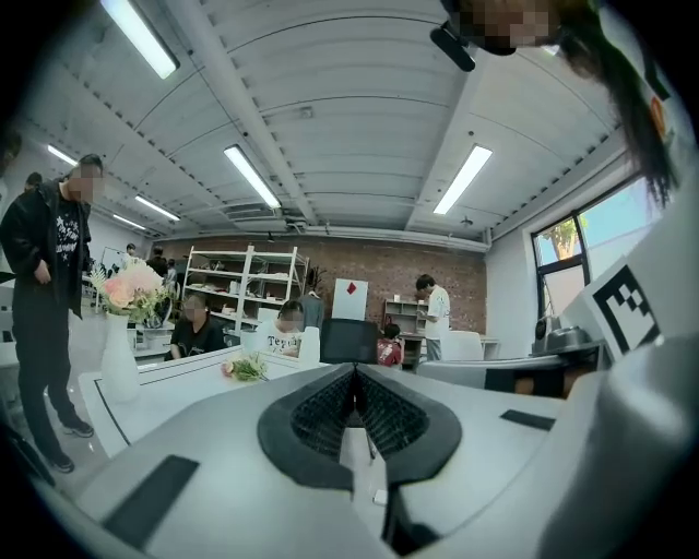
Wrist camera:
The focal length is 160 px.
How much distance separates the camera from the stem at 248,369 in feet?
Approx. 1.5 ft.
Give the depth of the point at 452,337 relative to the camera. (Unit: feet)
Approx. 4.2 ft.
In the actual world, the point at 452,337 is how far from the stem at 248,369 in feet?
Approx. 4.8 ft.
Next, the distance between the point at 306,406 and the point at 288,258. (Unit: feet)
Approx. 9.7 ft.
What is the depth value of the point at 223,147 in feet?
Approx. 4.9 ft.
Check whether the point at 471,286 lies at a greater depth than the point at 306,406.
Yes.
